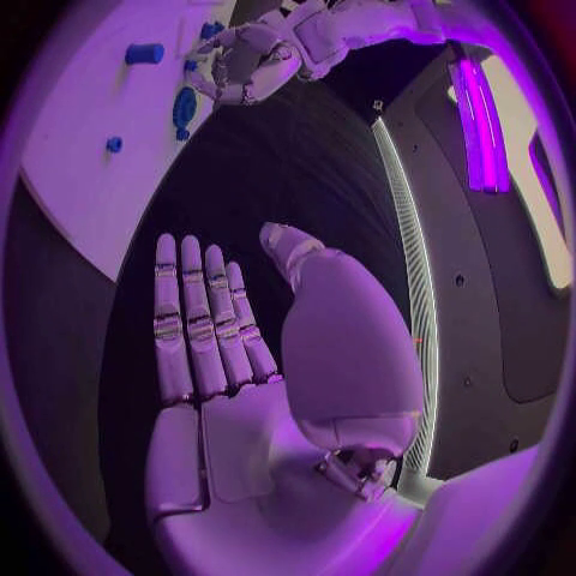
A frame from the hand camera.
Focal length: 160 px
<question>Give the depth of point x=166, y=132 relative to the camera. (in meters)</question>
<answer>Estimated at 0.17m.</answer>
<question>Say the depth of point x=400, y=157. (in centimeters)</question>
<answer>Point x=400, y=157 sits about 153cm away.</answer>
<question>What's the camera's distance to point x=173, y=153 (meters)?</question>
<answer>0.22m.</answer>
